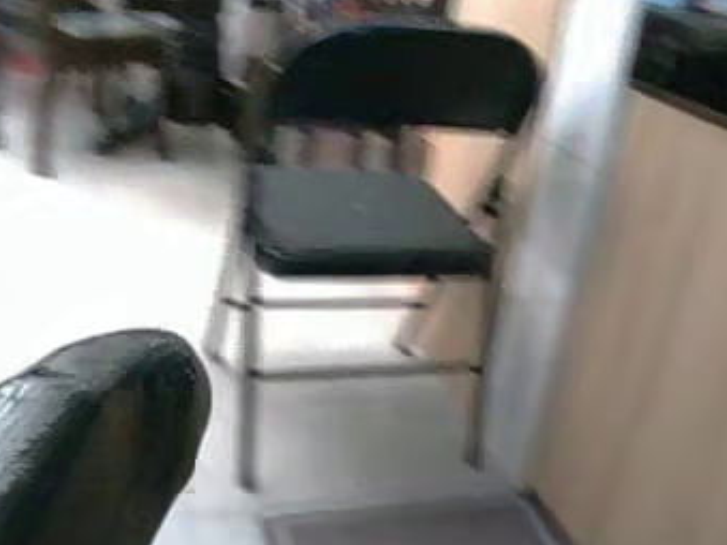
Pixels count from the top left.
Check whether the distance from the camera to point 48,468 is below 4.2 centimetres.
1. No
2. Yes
1. No
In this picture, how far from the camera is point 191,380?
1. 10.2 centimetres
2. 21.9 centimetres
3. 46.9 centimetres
1. 10.2 centimetres
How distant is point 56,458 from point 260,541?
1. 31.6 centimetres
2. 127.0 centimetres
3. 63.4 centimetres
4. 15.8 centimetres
2. 127.0 centimetres
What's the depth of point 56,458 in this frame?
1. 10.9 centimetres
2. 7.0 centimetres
2. 7.0 centimetres
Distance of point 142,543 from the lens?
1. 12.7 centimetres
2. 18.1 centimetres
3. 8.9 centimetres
3. 8.9 centimetres
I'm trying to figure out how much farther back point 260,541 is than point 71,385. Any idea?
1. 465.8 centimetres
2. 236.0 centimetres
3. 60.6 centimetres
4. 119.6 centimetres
4. 119.6 centimetres
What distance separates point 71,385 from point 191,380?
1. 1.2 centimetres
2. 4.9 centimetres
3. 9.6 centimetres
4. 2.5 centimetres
4. 2.5 centimetres
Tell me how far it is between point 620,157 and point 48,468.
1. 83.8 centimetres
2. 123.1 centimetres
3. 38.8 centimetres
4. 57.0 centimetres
2. 123.1 centimetres
